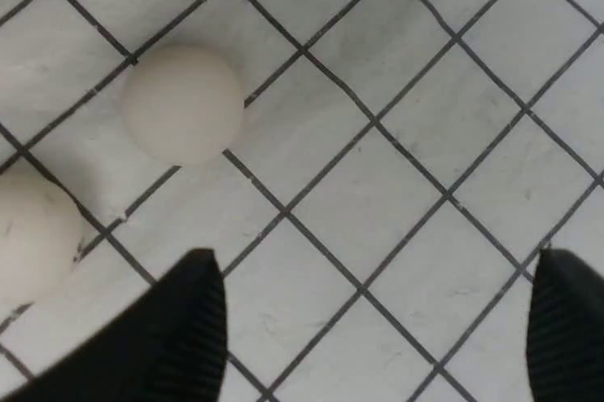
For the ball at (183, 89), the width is 3.9 cm.
